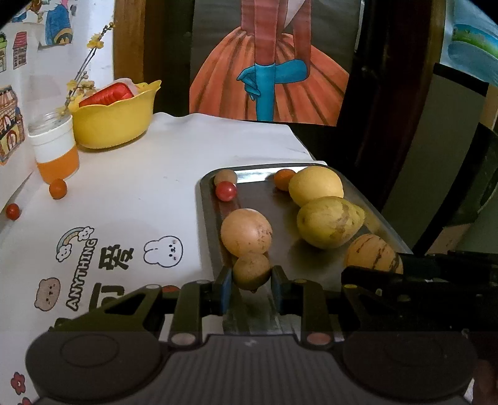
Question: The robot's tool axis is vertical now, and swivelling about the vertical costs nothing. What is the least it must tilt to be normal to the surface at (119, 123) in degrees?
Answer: 69

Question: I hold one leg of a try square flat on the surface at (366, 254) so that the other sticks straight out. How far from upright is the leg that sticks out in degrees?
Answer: 57

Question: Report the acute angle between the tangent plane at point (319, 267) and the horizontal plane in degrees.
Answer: 4

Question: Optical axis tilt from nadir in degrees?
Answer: 53

